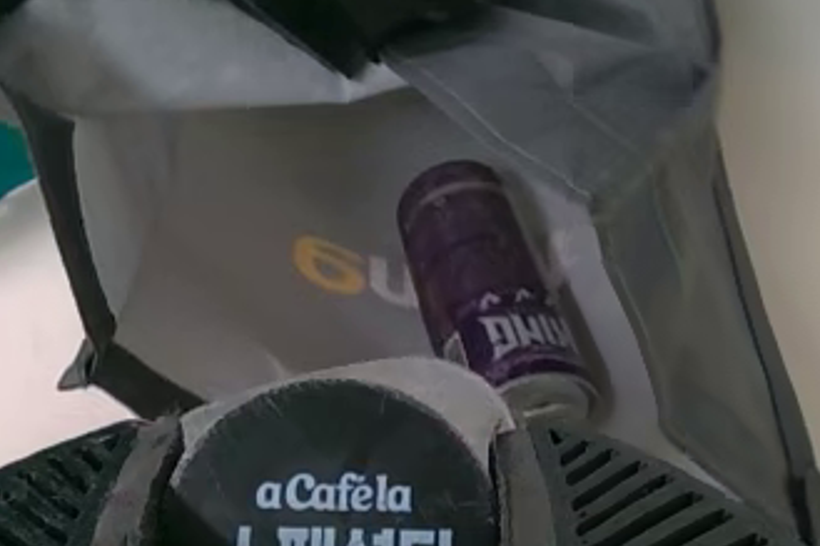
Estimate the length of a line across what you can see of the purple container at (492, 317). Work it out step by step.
Real size ≈ 5.2 cm
Edge pixels: (428, 329), (541, 277)
Apparent size = √((541 - 428)² + (329 - 277)²) = 124 px
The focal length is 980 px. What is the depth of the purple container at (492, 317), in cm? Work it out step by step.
Depth = focal length · real size / apparent size = 980 · 5.2 / 124 = 41.1 cm
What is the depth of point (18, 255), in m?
0.57
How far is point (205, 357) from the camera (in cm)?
31.3
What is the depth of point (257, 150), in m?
0.52
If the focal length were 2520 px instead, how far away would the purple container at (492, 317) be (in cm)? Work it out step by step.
Depth = focal length · real size / apparent size = 2520 · 5.2 / 124 = 105.7 cm
